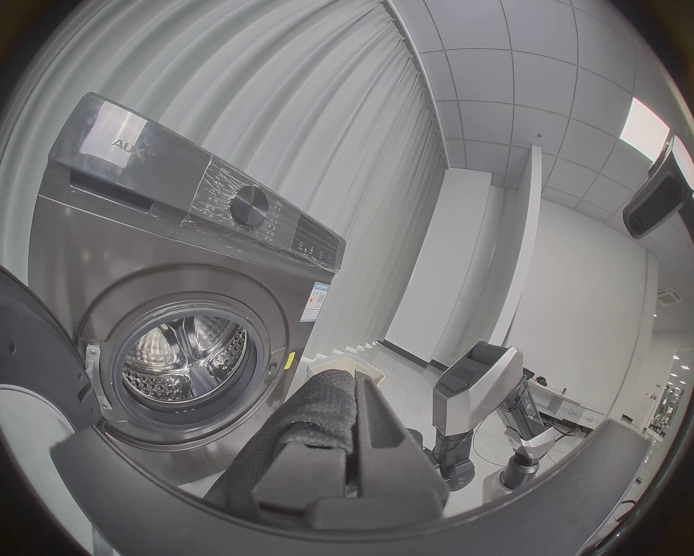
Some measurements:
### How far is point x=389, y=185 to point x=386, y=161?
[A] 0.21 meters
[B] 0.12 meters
A

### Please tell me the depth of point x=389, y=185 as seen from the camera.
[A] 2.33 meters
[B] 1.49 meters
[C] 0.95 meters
B

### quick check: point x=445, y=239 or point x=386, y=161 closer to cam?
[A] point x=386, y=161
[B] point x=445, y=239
A

